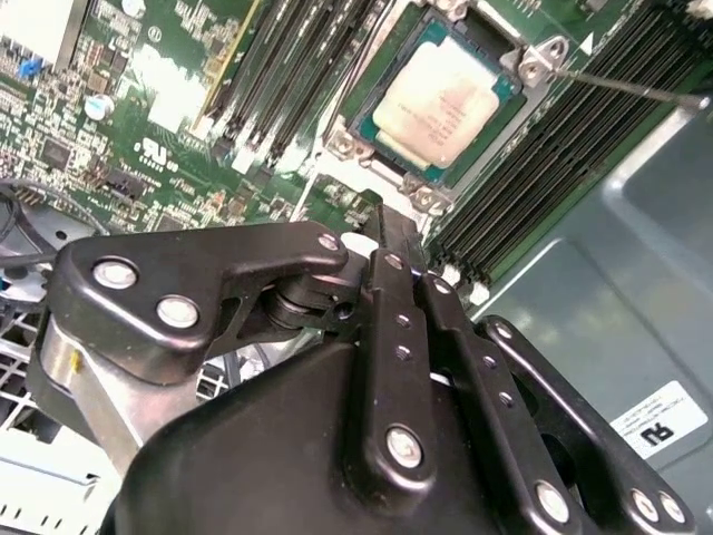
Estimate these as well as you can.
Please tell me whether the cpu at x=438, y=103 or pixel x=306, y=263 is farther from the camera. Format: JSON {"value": "cpu at x=438, y=103"}
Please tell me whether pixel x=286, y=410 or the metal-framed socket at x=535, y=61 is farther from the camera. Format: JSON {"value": "metal-framed socket at x=535, y=61"}
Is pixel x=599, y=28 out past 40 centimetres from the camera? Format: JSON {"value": false}
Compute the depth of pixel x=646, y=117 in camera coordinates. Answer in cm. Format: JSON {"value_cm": 19.6}
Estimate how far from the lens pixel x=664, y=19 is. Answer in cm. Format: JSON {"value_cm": 17.2}
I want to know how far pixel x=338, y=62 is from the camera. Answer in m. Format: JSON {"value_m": 0.181}
